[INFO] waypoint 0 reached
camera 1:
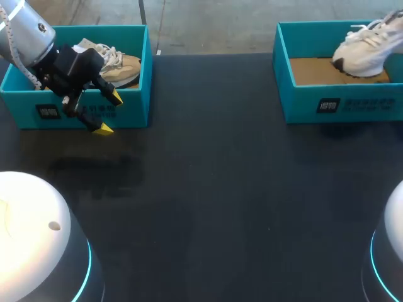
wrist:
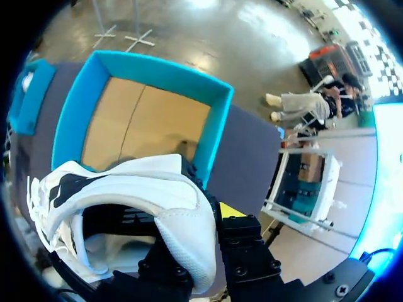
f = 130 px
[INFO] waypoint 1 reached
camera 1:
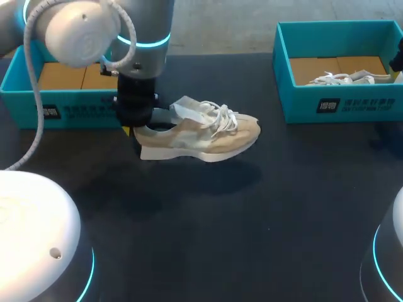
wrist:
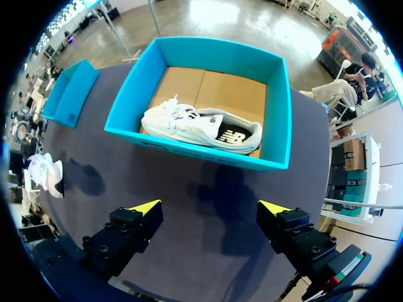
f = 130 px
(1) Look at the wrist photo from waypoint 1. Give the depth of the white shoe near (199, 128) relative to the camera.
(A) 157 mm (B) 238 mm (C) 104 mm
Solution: B
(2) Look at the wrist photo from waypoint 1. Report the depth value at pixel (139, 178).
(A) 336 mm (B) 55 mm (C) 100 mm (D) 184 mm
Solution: A
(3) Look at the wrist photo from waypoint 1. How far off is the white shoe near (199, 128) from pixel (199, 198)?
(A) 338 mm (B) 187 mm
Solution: B
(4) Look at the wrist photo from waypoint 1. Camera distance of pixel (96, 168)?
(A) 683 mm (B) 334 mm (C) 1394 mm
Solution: B
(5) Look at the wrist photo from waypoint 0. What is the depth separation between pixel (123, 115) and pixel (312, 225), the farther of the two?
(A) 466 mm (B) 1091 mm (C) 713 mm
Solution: A
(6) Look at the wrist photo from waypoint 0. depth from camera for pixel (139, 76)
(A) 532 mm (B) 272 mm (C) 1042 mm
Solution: B
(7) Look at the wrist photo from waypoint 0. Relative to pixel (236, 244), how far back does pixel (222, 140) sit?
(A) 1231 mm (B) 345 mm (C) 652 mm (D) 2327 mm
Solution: B
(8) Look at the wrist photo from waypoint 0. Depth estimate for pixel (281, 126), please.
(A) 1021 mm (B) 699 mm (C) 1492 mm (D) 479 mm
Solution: C
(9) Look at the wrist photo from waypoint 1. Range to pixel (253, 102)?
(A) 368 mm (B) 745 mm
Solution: A
